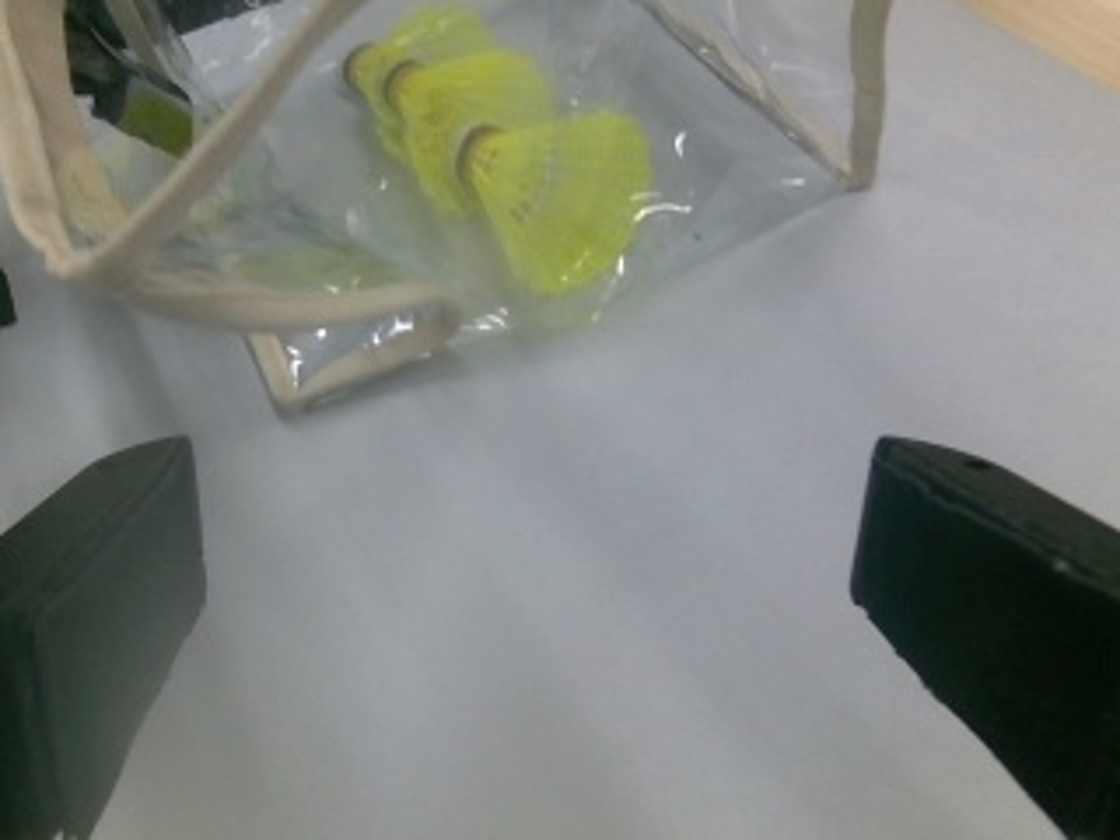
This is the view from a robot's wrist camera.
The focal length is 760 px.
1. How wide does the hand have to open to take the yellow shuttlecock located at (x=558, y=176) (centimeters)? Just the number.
6.4
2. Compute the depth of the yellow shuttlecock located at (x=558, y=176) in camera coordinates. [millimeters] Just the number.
289
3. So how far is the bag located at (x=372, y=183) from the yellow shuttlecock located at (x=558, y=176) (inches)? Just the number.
3.4
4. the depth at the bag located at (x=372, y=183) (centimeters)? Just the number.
33.1
